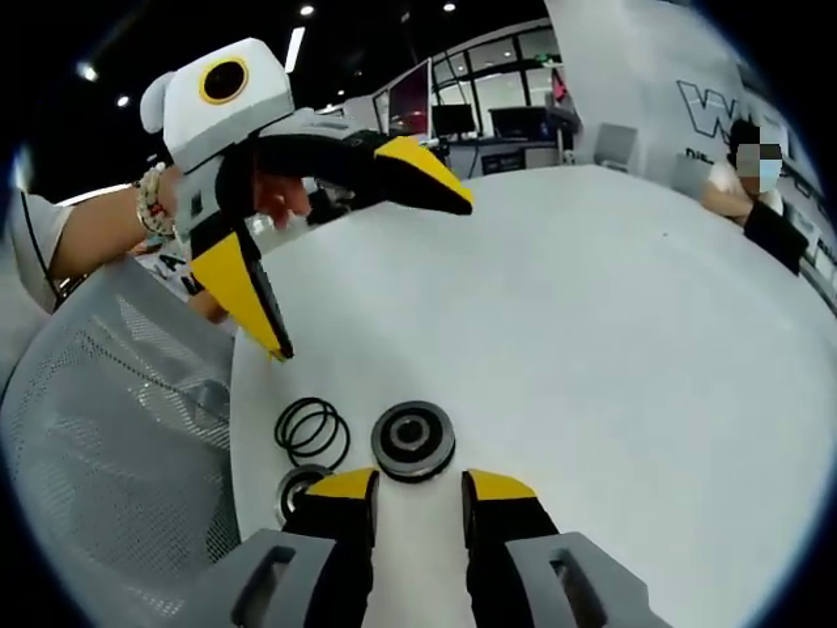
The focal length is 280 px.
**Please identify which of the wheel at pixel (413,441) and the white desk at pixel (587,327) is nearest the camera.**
wheel

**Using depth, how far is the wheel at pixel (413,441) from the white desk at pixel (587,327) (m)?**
0.154

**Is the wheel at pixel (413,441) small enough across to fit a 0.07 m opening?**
yes

